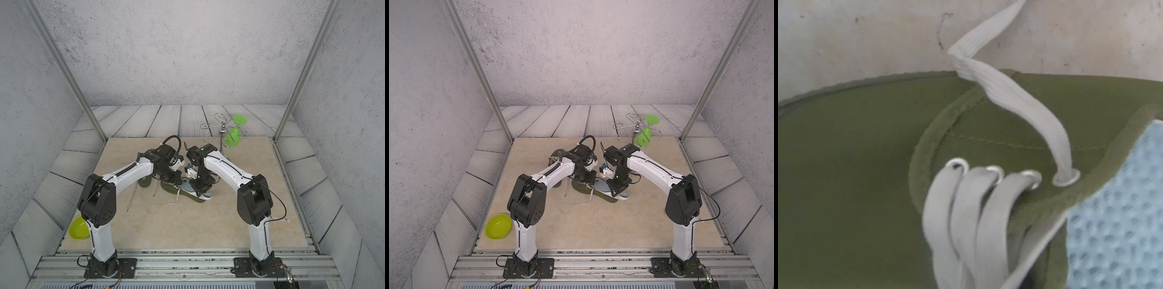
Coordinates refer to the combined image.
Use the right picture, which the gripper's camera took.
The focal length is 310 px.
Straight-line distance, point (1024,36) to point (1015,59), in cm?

Looks like 1.2 cm.

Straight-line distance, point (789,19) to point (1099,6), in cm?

Looks like 14.9 cm.

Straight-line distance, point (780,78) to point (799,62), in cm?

Looks like 1.0 cm.

